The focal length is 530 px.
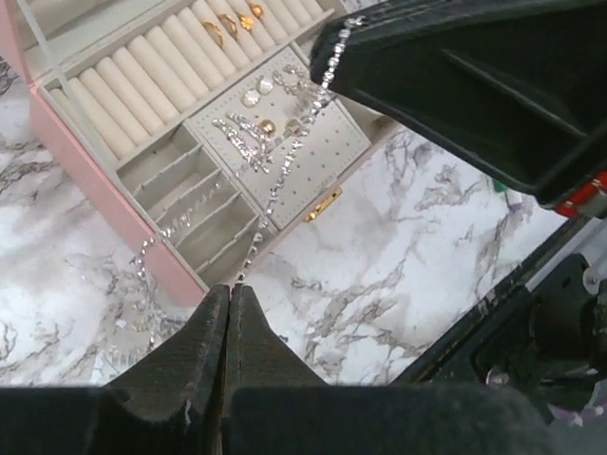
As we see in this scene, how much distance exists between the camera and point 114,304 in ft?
1.227

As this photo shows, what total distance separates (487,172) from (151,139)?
0.224 m

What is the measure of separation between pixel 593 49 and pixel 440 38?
0.137ft

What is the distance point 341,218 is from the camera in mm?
477

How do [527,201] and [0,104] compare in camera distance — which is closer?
[0,104]

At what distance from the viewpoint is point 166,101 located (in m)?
0.344

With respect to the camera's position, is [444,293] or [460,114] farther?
[444,293]

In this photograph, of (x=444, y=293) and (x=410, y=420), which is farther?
(x=444, y=293)

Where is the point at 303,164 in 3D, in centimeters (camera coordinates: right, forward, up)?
(-0.1, 37.4, 4.4)

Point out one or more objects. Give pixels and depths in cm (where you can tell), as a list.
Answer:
- earrings (269, 125): 36.7 cm
- open pink box (90, 162): 30.6 cm
- chain (281, 180)

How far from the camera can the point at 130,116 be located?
13.04 inches

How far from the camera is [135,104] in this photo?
0.333m

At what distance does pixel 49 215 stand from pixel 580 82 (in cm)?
33.2

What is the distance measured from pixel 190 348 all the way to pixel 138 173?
26.5cm

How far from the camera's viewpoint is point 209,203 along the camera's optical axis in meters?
0.365

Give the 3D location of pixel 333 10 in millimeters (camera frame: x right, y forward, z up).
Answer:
(23, 407, 167)

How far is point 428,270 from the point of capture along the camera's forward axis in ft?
1.691

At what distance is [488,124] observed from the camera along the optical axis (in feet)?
0.550
